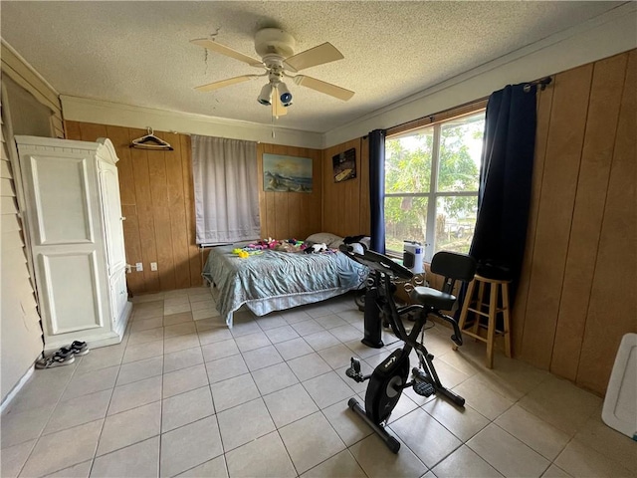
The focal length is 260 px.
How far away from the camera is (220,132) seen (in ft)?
12.5

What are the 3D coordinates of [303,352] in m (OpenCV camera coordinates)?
(-0.13, 0.97, 2.24)

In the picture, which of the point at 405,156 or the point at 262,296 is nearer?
the point at 262,296

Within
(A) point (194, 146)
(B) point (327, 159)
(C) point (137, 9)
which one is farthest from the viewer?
(B) point (327, 159)

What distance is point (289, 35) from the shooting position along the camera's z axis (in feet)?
5.77

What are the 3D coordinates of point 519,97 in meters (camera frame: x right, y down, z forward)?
(1.52, -1.08, 1.98)

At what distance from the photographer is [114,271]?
2.47 meters

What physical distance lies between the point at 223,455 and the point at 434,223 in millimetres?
2668

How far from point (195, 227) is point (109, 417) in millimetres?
2622

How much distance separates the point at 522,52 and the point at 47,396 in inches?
163

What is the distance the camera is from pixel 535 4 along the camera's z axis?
1535 mm

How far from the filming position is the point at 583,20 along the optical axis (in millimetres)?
1670

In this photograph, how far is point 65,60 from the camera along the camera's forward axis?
2.15m

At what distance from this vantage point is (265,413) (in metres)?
1.58

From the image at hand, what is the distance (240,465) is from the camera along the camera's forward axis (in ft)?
4.18

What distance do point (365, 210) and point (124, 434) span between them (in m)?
3.22

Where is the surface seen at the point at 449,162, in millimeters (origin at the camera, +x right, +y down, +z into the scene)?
(1357, -789, 2703)

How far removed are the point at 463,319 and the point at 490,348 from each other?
11.9 inches

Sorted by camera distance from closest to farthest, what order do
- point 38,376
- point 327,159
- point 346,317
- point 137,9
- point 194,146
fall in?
point 137,9 < point 38,376 < point 346,317 < point 194,146 < point 327,159

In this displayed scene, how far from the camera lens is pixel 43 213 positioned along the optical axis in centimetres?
198

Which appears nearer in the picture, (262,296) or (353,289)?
(262,296)

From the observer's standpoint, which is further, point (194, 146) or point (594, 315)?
point (194, 146)

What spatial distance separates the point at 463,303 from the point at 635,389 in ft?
3.39
